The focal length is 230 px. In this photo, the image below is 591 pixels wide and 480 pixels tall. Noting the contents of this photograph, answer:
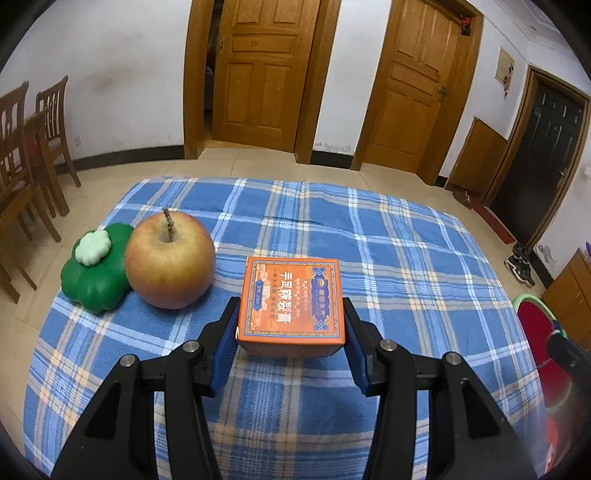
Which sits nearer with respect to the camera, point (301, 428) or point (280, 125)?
point (301, 428)

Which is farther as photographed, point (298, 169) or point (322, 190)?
point (298, 169)

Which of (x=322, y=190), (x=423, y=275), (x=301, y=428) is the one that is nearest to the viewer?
(x=301, y=428)

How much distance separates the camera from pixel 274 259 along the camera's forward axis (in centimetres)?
11.3

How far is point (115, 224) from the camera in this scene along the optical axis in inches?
6.78

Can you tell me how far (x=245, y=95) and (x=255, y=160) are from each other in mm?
597

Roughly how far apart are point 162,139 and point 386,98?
1859 mm

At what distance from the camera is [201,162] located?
154.3 centimetres

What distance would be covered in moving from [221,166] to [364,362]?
5.435 feet

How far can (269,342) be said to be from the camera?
0.091 meters

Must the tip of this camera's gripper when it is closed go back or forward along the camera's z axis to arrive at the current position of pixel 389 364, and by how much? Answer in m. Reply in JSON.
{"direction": "back", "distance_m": 0.064}

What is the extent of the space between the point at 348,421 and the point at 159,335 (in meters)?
0.144

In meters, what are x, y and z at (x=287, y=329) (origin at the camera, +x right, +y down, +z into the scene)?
(-0.002, 0.036, 0.093)

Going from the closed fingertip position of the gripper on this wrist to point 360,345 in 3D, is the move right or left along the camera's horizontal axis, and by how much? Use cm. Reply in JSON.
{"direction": "right", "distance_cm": 2.6}

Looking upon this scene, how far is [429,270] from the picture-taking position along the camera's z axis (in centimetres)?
22.4

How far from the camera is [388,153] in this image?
1913 millimetres

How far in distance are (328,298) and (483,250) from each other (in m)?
1.882

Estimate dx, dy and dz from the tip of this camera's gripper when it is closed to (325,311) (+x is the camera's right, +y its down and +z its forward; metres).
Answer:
(0.015, -0.005, -0.032)

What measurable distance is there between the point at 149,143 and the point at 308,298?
189.7 centimetres

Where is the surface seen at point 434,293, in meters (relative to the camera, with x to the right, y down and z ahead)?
(0.149, 0.052, 0.202)

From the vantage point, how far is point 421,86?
1.429m

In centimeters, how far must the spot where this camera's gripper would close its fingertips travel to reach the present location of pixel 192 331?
7.8

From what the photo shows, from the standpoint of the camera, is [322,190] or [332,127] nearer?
[322,190]

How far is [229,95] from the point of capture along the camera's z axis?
5.186ft

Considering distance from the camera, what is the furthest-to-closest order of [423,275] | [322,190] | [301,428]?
[322,190]
[423,275]
[301,428]

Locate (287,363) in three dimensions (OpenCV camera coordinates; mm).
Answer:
(-4, 80, 139)

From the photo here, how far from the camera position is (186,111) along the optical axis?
4.256ft
